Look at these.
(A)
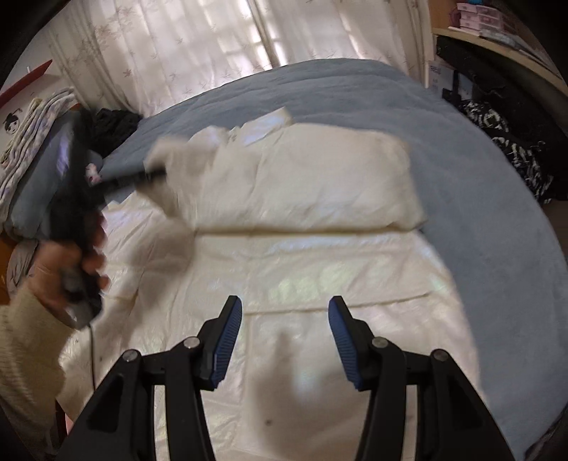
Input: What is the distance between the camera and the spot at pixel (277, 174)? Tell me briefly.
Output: About 0.281 m.
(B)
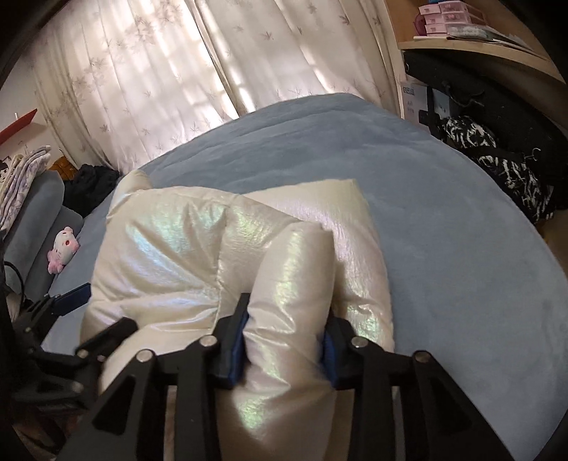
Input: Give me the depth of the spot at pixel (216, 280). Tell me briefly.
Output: 0.130 m from the camera.
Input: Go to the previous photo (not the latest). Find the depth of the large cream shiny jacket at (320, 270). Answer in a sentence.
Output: I'd say 0.211 m.
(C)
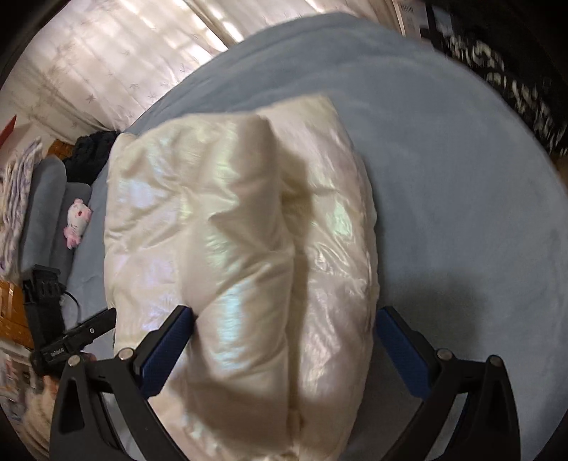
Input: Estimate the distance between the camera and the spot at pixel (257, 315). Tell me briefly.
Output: 0.092 m, roughly.
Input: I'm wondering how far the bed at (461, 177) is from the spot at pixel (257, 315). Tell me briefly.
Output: Approximately 0.199 m.
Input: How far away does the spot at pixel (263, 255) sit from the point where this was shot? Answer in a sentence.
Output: I'd say 0.101 m.
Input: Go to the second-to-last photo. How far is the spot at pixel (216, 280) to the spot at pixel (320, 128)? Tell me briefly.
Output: About 0.532 m.
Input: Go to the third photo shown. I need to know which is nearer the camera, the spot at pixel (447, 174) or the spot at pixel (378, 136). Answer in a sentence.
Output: The nearer one is the spot at pixel (447, 174).
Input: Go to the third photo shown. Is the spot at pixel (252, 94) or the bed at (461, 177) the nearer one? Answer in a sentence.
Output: The bed at (461, 177) is in front.
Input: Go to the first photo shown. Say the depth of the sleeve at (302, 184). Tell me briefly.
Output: Depth: 0.257 m.
